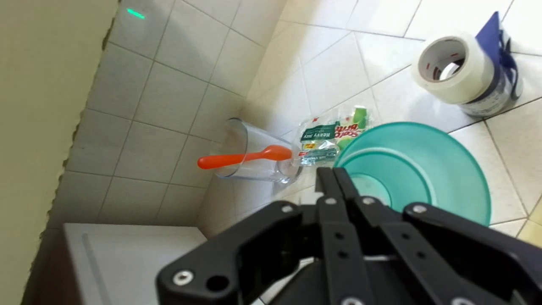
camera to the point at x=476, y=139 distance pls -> Roughly 13.5 inches
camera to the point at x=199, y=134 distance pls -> Roughly 24.8 inches
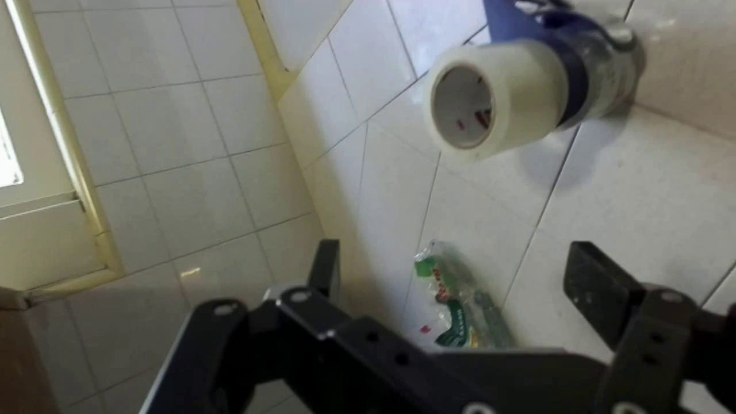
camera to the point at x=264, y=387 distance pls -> Roughly 21.1 inches
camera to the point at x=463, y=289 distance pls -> Roughly 15.3 inches
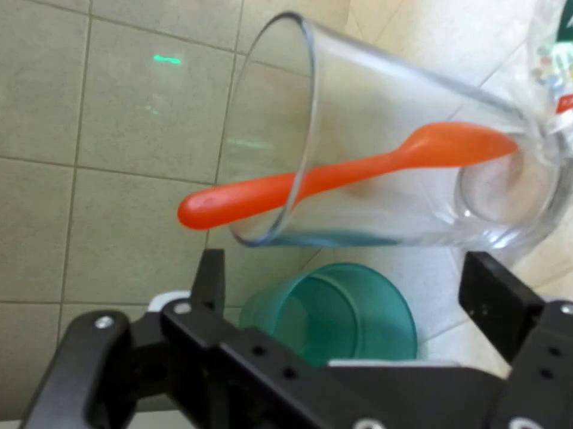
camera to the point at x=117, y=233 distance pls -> Roughly 13.4 inches
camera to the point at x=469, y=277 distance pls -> Roughly 6.2 inches
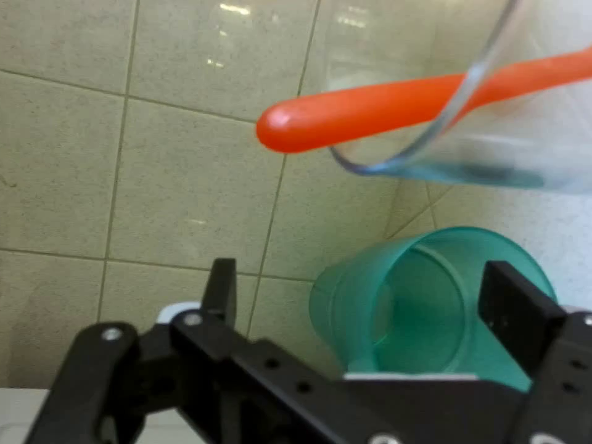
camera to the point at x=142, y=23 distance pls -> Roughly 10.5 inches
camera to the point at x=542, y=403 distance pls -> Roughly 3.1 inches
